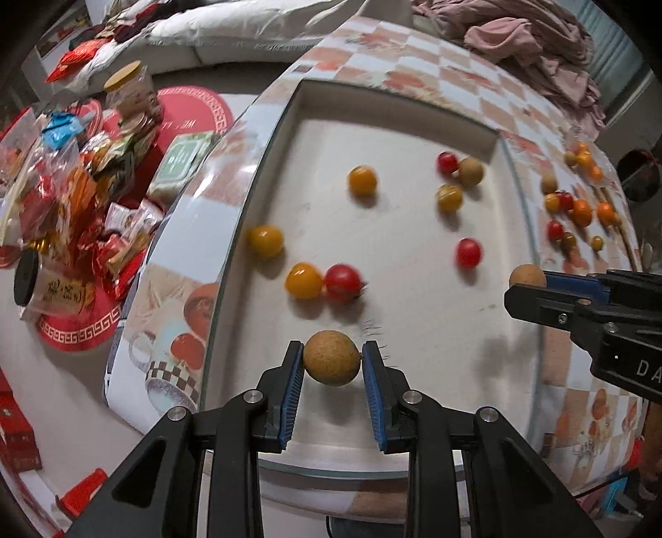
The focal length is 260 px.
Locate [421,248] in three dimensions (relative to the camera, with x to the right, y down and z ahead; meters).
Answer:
(0.063, -0.024, 0.174)

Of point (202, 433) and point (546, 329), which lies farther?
point (546, 329)

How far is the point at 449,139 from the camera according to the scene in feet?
0.71

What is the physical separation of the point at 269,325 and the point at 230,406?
0.262 ft

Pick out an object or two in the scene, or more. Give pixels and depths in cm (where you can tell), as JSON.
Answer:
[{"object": "jar", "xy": [123, 89]}, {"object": "white tray", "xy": [413, 314], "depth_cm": 16.0}, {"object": "round brown fruit", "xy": [331, 363], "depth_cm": 10.5}]

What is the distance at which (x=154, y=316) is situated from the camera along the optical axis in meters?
0.15

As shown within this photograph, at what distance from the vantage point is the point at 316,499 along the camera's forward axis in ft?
0.40

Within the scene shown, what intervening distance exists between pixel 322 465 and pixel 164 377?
0.12 m

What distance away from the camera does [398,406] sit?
77mm

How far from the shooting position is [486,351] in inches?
6.22

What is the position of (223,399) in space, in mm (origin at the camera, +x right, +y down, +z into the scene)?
(-66, 70, 132)

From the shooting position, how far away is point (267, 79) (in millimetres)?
982

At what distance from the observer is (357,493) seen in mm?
124

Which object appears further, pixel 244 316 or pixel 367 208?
pixel 367 208

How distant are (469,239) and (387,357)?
10.1cm

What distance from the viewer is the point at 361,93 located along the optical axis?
190 mm

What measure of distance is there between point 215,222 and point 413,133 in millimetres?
199

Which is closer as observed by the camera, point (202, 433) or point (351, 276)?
point (202, 433)
